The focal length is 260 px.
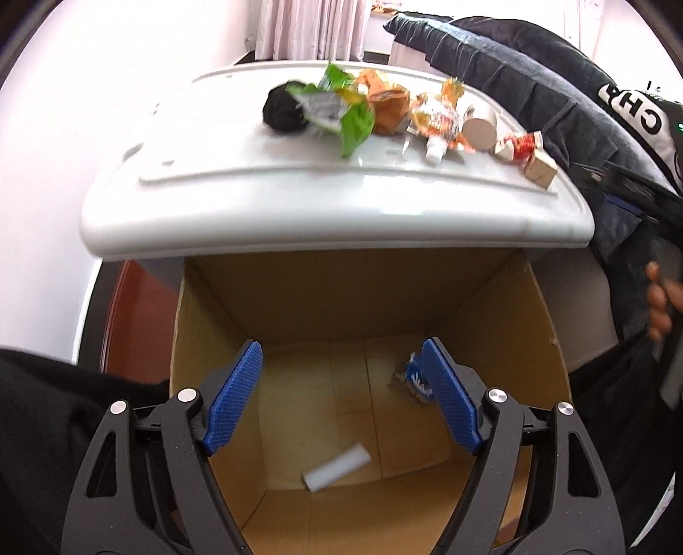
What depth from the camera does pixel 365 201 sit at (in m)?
0.185

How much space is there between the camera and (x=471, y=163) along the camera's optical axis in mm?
245

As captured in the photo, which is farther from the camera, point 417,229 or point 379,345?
point 379,345

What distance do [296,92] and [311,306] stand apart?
239mm

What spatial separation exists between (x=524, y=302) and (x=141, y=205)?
400 mm

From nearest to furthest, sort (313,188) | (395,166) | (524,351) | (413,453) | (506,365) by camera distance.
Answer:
(313,188) → (395,166) → (524,351) → (506,365) → (413,453)

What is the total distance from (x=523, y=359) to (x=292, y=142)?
350 mm

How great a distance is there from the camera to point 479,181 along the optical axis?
9.06 inches

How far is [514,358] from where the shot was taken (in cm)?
26.8

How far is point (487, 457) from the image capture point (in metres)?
0.046

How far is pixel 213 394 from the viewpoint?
0.073m

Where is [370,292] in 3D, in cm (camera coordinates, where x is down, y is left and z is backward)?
(1.6, -3.1, -30.3)

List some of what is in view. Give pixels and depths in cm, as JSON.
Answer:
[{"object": "open cardboard box", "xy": [503, 337], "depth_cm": 29.2}, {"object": "red wrapper", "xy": [519, 145], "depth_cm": 24.0}, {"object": "white cylinder", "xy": [337, 467], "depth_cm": 35.3}, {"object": "small brown box", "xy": [540, 169], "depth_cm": 23.4}, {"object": "green wrapper", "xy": [341, 111], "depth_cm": 16.5}, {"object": "paper cup", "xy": [480, 130], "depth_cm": 25.1}]

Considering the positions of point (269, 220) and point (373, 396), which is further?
point (373, 396)

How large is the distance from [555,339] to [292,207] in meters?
0.283

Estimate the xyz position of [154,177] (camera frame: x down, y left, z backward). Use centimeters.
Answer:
(-9.4, 17.6, -18.3)

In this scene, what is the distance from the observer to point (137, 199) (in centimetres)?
17.0

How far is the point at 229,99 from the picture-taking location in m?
0.278
